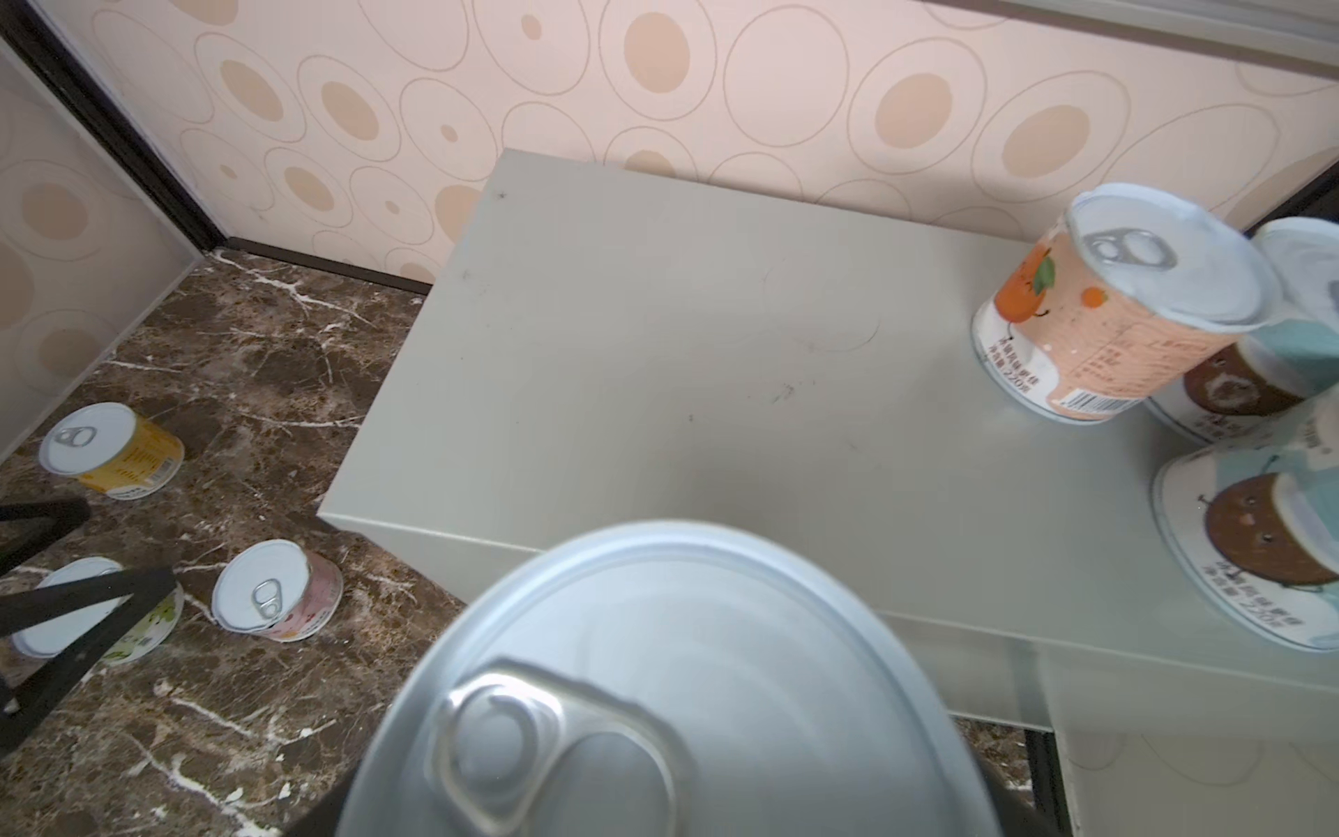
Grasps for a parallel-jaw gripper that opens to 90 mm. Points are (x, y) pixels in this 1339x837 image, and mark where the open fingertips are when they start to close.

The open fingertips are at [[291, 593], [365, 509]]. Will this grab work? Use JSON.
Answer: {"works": false, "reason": "finger_hits_object"}

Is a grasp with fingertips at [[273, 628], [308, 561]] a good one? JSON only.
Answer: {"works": false, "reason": "too_narrow"}

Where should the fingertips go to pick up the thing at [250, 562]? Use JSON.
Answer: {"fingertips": [[249, 646], [315, 543]]}

